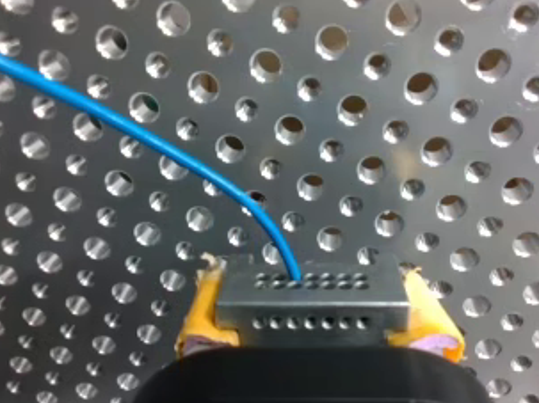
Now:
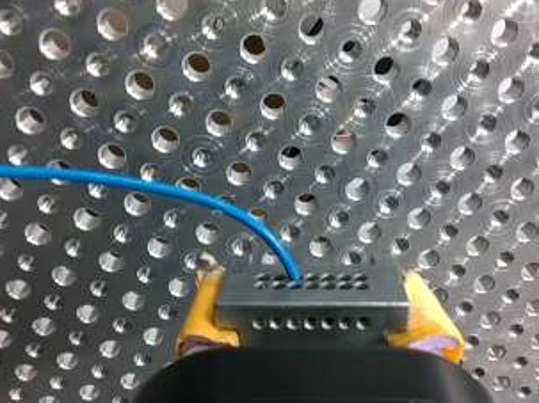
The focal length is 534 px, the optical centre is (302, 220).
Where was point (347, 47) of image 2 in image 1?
out of view
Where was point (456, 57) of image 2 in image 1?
out of view
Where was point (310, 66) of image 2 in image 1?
out of view
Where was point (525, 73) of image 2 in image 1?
out of view
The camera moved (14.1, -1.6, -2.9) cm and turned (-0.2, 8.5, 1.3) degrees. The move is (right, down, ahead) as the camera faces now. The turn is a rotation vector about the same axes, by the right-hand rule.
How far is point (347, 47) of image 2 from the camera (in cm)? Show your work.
Match in image 1: out of view, so can't triangulate
Depth by eye ~ 17.8 cm
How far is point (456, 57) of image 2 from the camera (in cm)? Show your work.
Match in image 1: out of view, so can't triangulate
Depth by eye ~ 18.1 cm
